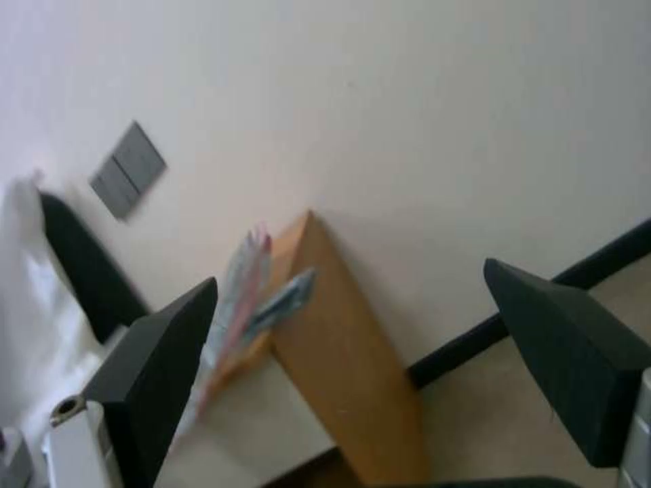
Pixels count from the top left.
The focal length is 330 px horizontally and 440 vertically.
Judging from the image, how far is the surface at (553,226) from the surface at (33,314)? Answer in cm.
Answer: 105.7
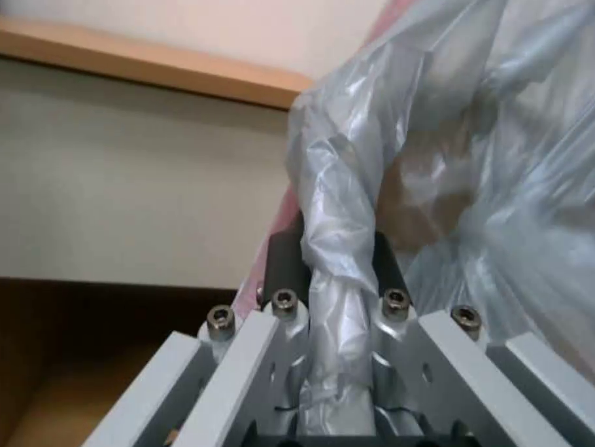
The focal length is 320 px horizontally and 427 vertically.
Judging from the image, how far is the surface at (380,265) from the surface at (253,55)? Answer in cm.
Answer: 52.6
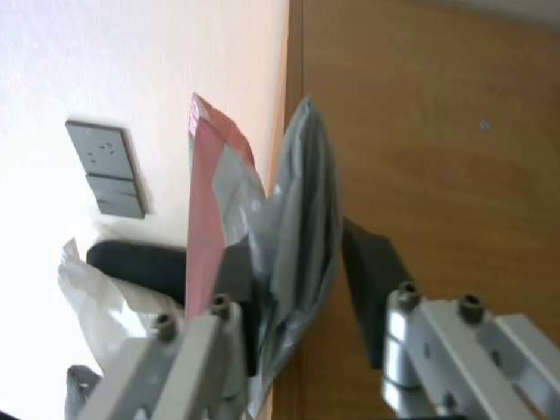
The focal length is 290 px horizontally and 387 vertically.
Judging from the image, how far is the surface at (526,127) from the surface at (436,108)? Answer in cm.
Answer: 8.0
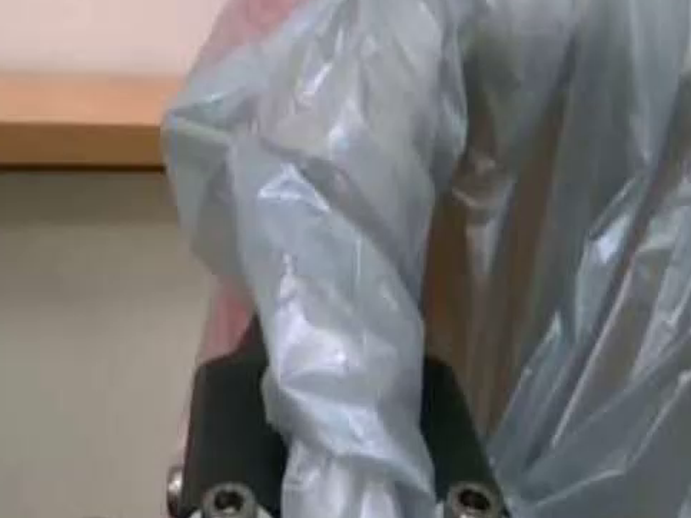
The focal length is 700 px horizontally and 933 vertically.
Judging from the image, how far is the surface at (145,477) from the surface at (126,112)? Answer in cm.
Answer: 12.1
